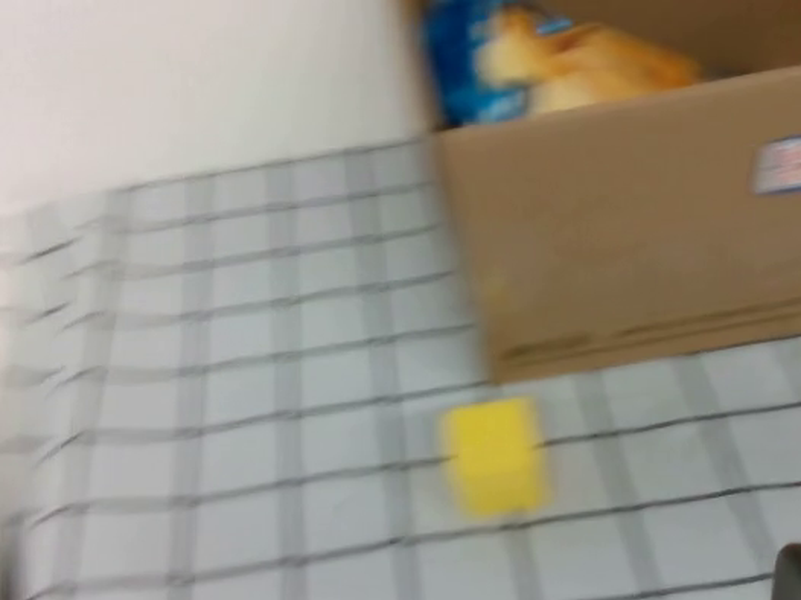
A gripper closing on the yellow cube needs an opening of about 4 centimetres.
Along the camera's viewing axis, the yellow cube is 38 centimetres out.
